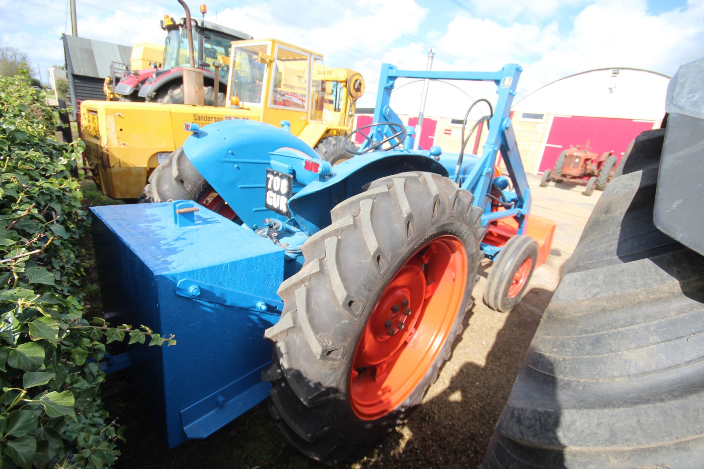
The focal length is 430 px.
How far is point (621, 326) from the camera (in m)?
1.23
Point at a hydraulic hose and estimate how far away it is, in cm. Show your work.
Position in the image: (466, 142)
Opposite edges: (455, 181), (483, 115)
Apparent size = sqrt((483 - 455)^2 + (181 - 115)^2) = 72 px
Real size ≈ 53.6 cm
Depth = focal length * real size / apparent size = 430 * 53.6 / 72 = 320.1 cm
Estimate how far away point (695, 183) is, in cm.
110.0
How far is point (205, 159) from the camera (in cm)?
267.0
